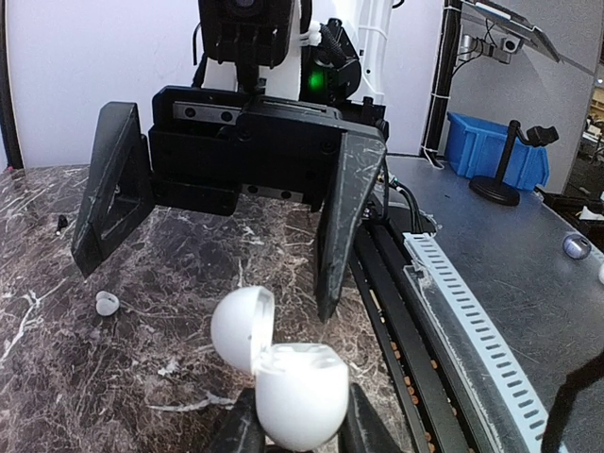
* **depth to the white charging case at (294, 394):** 6.6 centimeters
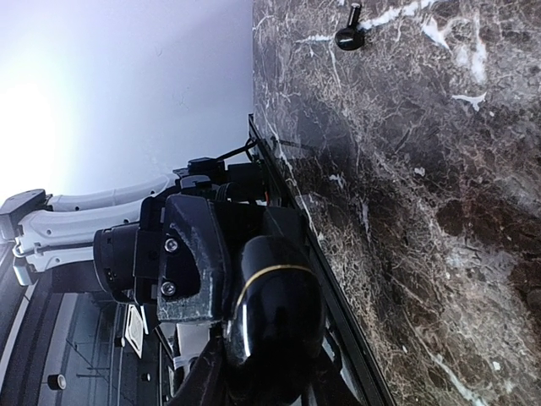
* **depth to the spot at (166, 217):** 13.3 centimeters
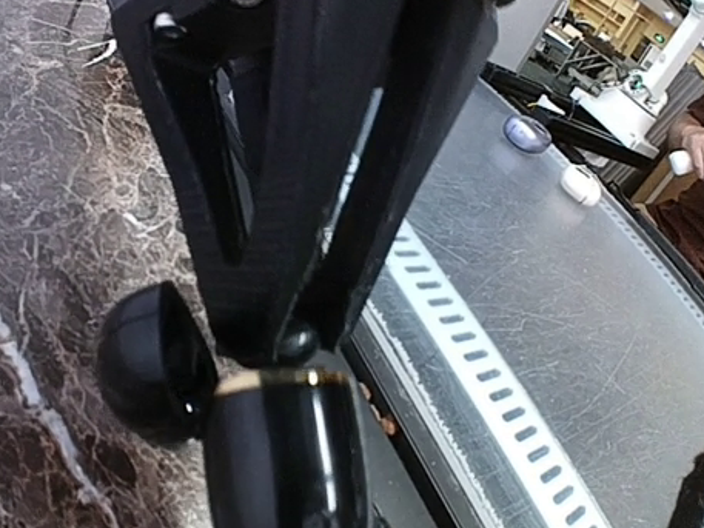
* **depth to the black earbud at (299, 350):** 9.7 centimeters
